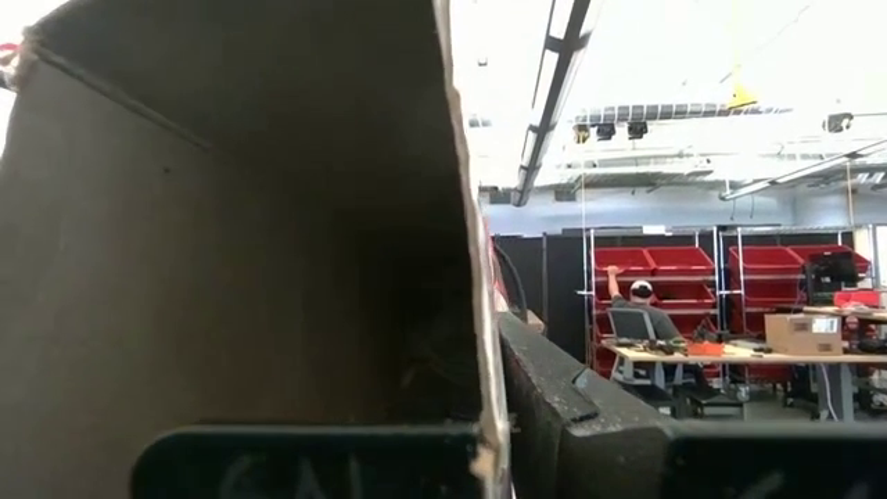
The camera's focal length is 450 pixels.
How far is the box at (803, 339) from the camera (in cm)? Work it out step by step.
Actual size: about 23.4 cm
Opposite edges: (803, 315), (803, 354)
Size in pixels = 354 - 315 = 39 px
Depth = focal length * actual size / size in pixels = 450 * 23.4 / 39 = 270.0 cm
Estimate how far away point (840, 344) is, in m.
2.623
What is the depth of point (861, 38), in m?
3.041
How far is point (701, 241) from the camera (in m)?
4.115
